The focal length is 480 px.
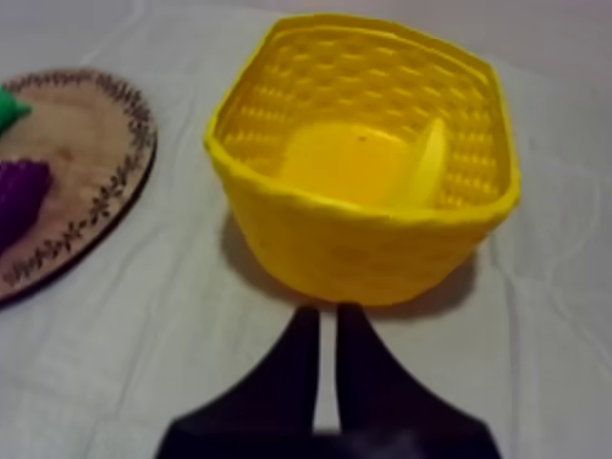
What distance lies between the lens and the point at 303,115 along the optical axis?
40.8 centimetres

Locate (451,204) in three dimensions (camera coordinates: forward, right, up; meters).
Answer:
(0.339, 0.107, 0.019)

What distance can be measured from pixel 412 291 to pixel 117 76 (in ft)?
1.263

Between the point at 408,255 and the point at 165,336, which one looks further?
the point at 165,336

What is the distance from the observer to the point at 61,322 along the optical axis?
0.279 m

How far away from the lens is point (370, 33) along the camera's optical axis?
1.188 ft

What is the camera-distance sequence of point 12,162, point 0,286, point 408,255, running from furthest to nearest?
point 12,162, point 0,286, point 408,255

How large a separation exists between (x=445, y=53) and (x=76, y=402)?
0.366 metres

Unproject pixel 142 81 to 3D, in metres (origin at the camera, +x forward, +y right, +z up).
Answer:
(0.462, -0.174, 0.155)

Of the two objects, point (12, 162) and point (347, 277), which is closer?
point (347, 277)

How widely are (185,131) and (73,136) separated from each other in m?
0.107

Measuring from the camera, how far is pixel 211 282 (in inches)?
12.21

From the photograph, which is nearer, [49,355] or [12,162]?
[49,355]

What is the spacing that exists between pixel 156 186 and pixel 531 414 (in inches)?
12.54

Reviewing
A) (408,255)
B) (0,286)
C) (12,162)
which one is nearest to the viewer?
(408,255)

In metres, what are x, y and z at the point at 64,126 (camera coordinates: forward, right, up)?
(0.402, -0.231, 0.097)

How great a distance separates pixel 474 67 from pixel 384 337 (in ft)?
0.729

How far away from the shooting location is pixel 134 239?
0.329m

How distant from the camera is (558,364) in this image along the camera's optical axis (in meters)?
0.282

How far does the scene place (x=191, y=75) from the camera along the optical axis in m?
0.473

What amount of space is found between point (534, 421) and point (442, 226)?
14.7cm

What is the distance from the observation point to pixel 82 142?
1.269ft

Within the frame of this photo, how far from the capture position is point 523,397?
0.267 metres
